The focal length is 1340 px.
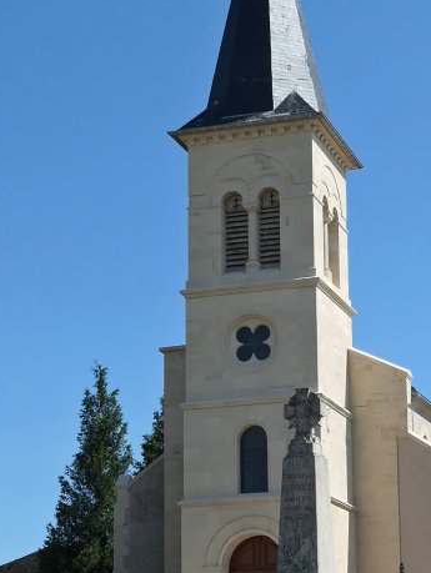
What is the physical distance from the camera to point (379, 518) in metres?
32.7

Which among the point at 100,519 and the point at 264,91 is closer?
the point at 264,91

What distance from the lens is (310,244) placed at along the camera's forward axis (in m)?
32.7

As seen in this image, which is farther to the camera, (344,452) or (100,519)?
(100,519)

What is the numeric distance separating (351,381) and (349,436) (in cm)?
156

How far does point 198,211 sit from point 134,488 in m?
7.18

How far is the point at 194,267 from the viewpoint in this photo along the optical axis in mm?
33613

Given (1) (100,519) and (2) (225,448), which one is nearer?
(2) (225,448)

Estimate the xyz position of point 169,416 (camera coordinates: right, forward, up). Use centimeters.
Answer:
(-117, 3436, -332)

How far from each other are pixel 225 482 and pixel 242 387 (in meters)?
2.33

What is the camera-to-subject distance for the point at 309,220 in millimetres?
32825

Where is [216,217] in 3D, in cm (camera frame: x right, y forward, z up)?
(3, 3373, 174)

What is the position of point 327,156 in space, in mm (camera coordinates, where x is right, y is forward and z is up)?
(2955, 34925, 3417)

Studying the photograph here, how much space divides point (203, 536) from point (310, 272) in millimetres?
6765

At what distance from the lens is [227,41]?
3587cm

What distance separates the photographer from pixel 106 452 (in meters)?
47.8

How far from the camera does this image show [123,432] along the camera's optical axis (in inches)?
1907

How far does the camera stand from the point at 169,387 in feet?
113

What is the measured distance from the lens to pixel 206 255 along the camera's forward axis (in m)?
33.6

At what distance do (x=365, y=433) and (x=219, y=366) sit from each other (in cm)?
412

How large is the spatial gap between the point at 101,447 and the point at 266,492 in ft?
56.8
